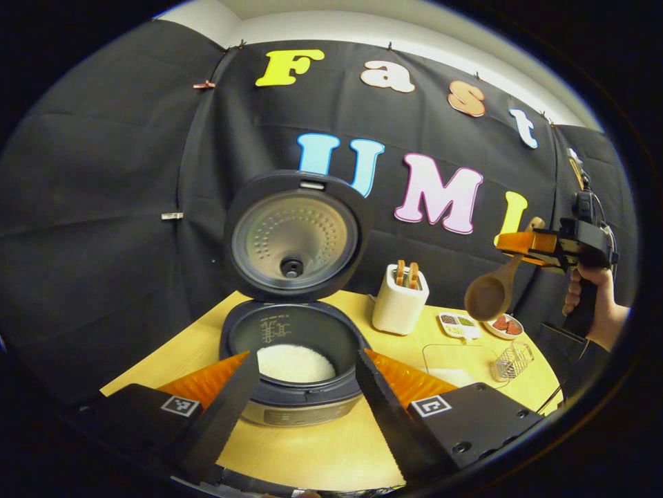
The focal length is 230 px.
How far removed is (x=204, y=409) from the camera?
0.059m

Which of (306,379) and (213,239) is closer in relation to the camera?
(306,379)

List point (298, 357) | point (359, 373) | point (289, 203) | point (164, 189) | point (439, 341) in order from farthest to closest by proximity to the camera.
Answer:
point (164, 189) > point (439, 341) > point (298, 357) > point (289, 203) > point (359, 373)

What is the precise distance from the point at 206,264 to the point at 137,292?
338 mm

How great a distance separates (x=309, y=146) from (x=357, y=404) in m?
0.892

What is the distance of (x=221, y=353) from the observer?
0.775 ft

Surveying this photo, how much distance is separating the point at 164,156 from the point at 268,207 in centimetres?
73.3

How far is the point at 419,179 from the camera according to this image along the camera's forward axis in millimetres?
745

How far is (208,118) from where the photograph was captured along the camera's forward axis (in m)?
0.714

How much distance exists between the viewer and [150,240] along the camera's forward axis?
24.78 inches

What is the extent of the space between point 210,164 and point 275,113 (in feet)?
1.198

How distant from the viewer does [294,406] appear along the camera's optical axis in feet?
0.602

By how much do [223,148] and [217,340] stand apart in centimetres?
82.2

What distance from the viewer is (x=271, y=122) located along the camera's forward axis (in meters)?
0.737

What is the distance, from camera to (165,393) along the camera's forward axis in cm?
5.7

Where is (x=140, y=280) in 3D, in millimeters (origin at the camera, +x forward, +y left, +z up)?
(590, 711, -131)

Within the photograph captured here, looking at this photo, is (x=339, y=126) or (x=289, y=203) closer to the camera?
(x=289, y=203)

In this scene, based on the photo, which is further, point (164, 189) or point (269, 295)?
point (164, 189)

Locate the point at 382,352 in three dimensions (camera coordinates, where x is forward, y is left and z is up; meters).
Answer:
(0.491, -0.136, -0.292)

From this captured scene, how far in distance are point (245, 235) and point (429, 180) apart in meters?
0.717

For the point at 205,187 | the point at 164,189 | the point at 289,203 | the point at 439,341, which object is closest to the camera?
the point at 289,203

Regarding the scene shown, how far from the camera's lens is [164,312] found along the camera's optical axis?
717mm

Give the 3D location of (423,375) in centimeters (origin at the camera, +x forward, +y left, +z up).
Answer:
(9.9, -5.5, -8.0)
